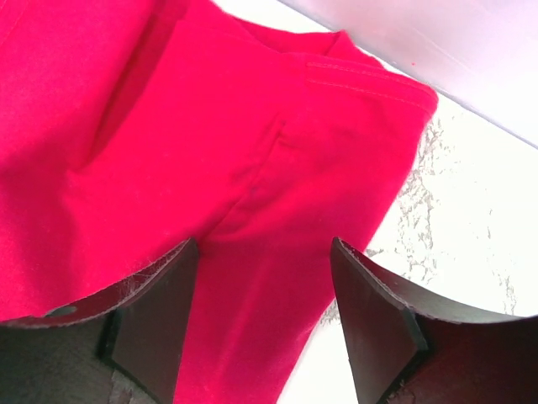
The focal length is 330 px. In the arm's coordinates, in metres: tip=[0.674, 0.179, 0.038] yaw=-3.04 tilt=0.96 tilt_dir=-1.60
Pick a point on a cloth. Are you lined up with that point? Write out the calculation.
Cloth: pixel (163, 122)
Going straight down, the gripper lands at: (260, 247)
Gap right in the image ≈ -0.046 m
Gap up in the image ≈ 0.059 m
Image right, in the arm's axes = (cos(yaw), sin(yaw)) = (cos(-3.04), sin(-3.04)) = (-0.995, -0.101)
Image up, in the arm's axes = (-sin(yaw), cos(yaw)) = (0.101, -0.995)
Move = gap right × image right + gap up × image up = -0.046 × (-0.995, -0.101) + 0.059 × (0.101, -0.995) = (0.052, -0.054) m
Goal = tip + move = (0.674, 0.179) + (0.052, -0.054) = (0.726, 0.125) m
Length of the move = √(0.052² + (-0.054)²) = 0.075 m
Lined up (within 0.02 m)? 0.075 ≥ 0.02, so no
